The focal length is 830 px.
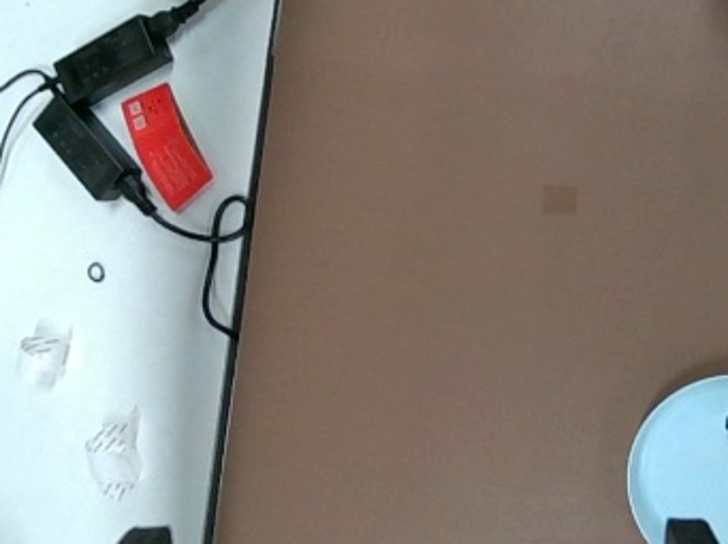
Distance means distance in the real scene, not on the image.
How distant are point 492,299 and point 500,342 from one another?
0.038m

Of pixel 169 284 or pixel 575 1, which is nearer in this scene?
pixel 575 1

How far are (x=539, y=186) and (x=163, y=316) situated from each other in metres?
0.386

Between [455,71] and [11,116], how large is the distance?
464 millimetres

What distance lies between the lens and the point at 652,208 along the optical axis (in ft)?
2.166

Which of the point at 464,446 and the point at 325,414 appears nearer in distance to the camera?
the point at 464,446

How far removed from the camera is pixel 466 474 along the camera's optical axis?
750 mm

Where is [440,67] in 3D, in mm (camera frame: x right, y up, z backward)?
(68, 180, -716)

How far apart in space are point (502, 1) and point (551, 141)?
12.8 cm

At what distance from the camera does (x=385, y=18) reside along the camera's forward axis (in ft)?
2.393

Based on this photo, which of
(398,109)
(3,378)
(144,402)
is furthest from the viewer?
(3,378)

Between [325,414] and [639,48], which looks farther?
[325,414]

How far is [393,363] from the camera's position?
2.511ft

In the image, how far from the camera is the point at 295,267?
0.792m

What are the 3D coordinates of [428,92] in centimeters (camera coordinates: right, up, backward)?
(5.7, 15.8, -72.3)

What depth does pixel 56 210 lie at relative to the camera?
0.870 m

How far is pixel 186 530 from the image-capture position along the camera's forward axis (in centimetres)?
85.0

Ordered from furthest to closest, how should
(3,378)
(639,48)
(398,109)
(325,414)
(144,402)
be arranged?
(3,378)
(144,402)
(325,414)
(398,109)
(639,48)

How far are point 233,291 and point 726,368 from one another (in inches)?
17.65

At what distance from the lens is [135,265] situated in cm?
84.0

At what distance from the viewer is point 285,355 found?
0.807 meters

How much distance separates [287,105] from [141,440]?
14.19 inches

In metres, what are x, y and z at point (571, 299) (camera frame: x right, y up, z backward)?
(0.178, -0.024, -0.695)
